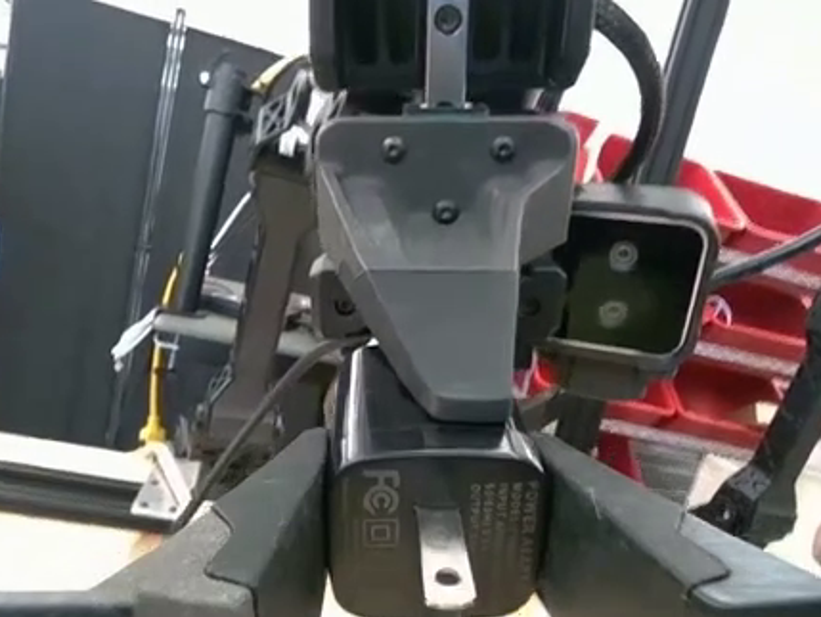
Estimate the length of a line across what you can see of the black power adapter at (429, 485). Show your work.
Real size ~ 3.1 cm
Opposite edges: (329, 480), (543, 492)
Apparent size = sqrt((543 - 329)**2 + (492 - 480)**2) = 214 px
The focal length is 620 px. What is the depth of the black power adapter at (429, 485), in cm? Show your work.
Distance from the camera = focal length * real size / apparent size = 620 * 3.1 / 214 = 9.0 cm
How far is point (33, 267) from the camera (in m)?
2.350
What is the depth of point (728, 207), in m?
2.223
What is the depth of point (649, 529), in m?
0.070
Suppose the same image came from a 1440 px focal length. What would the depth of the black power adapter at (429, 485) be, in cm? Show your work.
Distance from the camera = focal length * real size / apparent size = 1440 * 3.1 / 214 = 20.9 cm
